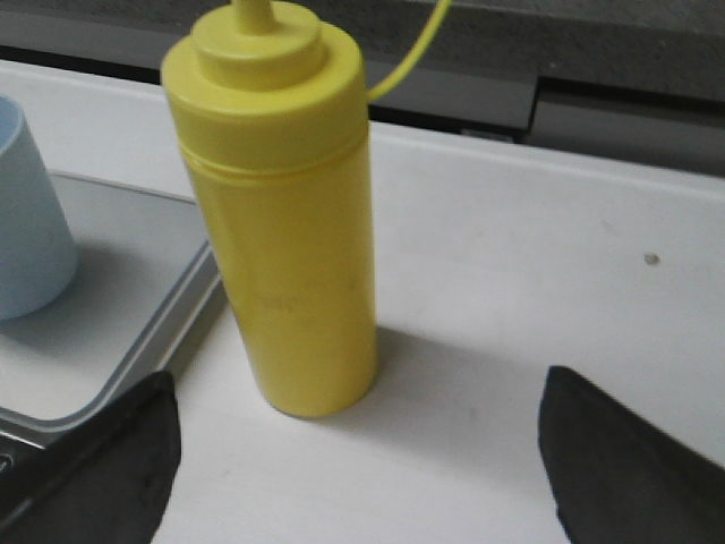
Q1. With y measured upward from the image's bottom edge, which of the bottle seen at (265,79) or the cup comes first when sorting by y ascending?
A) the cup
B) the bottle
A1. A

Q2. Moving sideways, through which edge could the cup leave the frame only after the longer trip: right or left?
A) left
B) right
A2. B

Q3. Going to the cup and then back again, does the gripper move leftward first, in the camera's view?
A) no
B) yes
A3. B

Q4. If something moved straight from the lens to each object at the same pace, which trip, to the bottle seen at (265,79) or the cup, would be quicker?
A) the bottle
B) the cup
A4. A

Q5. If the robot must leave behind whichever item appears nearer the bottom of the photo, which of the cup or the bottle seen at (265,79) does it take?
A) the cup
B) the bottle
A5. B

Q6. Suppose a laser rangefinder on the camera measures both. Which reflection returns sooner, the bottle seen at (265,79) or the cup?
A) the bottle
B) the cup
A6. A

